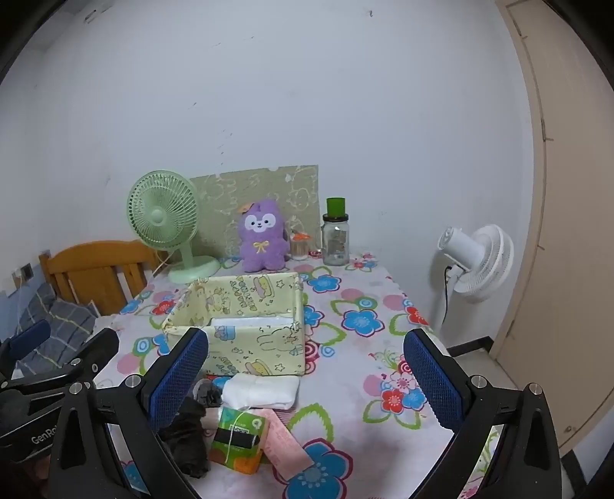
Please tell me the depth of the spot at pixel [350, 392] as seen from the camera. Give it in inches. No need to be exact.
Looking through the camera, the spot at pixel [350, 392] is about 11 inches away.

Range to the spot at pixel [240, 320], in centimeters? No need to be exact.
The spot at pixel [240, 320] is at a depth of 43 centimeters.

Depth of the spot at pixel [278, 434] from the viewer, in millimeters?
Along the camera's viewing axis, the spot at pixel [278, 434] is 214 millimeters out.

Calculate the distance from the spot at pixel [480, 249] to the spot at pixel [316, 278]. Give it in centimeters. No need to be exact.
As the crow flies, the spot at pixel [480, 249] to the spot at pixel [316, 278] is 56 centimeters.

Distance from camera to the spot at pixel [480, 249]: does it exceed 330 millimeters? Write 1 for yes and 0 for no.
1

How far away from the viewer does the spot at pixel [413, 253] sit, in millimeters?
In camera coordinates, the spot at pixel [413, 253] has a depth of 825 millimeters.

